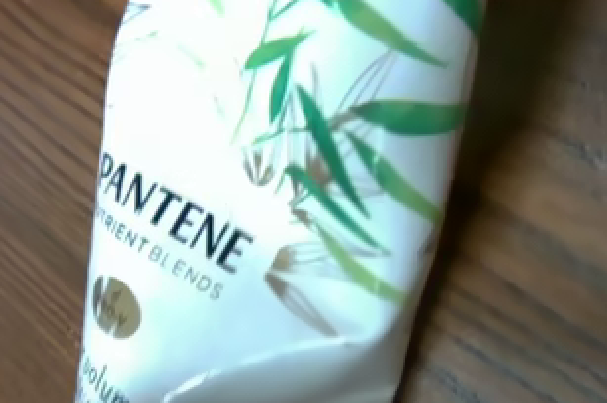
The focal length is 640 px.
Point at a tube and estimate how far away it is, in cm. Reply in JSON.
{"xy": [293, 60], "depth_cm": 7.9}
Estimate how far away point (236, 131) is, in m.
0.085
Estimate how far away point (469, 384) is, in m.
0.107
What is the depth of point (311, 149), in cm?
8.1
